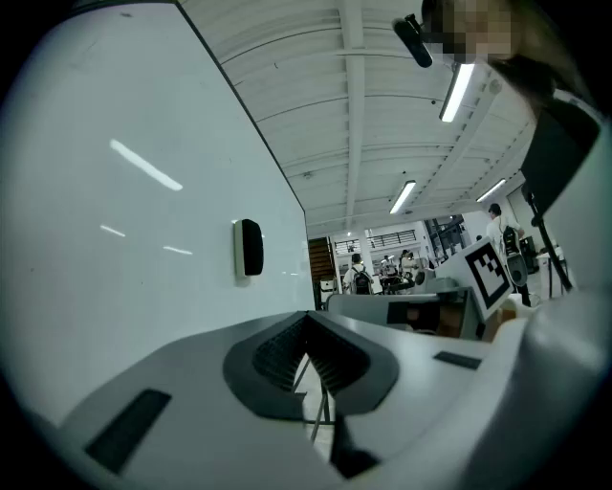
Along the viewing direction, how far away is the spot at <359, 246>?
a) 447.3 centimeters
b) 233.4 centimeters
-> a
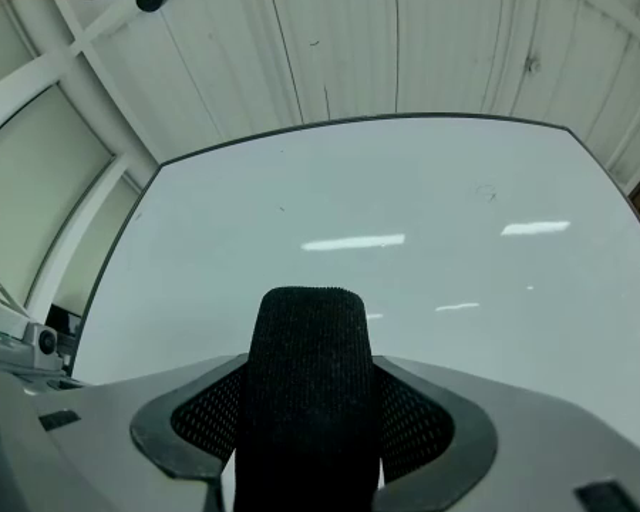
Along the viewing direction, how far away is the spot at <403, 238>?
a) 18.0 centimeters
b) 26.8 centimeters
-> b
